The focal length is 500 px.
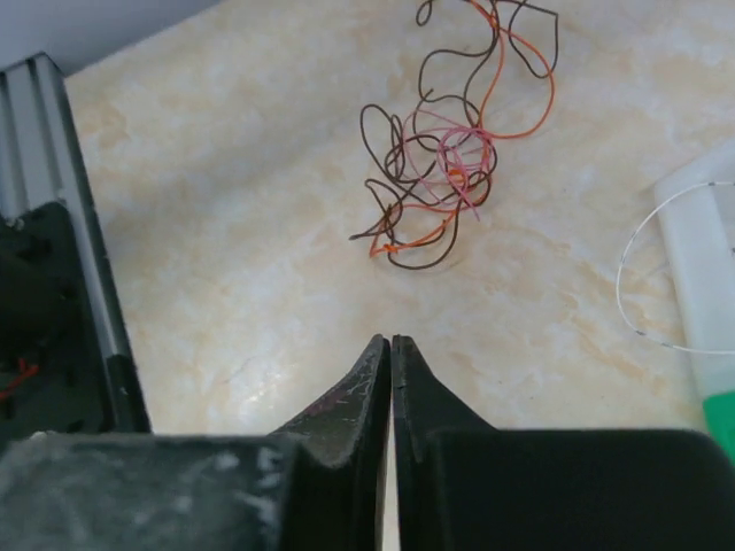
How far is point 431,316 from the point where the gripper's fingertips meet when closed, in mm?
148

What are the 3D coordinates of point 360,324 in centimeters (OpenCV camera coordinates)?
(-0.4, 3.0, 30.2)

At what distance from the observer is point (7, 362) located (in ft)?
1.037

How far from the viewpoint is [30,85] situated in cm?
49.5

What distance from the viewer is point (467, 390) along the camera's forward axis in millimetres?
268

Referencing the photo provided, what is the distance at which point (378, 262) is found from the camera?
0.319 metres

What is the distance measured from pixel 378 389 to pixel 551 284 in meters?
0.214

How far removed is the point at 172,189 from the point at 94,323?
11.3 centimetres

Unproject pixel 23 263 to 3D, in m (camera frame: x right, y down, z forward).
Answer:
(-0.209, -0.007, 0.317)

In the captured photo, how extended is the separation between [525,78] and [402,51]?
106 millimetres

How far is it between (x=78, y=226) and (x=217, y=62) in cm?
18.5

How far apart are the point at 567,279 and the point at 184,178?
0.291 m

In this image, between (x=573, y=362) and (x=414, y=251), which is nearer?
(x=573, y=362)

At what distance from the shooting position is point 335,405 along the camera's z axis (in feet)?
0.298

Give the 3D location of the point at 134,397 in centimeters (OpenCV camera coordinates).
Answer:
(-14.3, 7.6, 31.6)

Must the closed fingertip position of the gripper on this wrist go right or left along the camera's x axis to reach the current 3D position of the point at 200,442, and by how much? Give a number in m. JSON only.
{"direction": "left", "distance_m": 0.019}

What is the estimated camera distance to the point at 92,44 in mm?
525

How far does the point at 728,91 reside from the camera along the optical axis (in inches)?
12.48

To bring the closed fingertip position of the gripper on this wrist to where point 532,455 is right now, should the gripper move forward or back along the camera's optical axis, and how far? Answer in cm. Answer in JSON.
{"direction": "back", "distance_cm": 11.7}

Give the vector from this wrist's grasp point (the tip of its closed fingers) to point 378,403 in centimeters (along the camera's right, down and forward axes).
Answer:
(-0.6, 0.3, -5.5)

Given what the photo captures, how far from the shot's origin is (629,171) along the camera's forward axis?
307 millimetres

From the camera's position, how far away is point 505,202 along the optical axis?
31.7 cm

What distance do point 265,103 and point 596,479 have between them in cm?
42.2

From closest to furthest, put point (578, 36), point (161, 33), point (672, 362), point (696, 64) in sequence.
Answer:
point (672, 362)
point (696, 64)
point (578, 36)
point (161, 33)

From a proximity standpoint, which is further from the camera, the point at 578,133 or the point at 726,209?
the point at 578,133

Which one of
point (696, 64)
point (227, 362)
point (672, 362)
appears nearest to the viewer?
point (672, 362)

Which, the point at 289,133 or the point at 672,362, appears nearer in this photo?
the point at 672,362
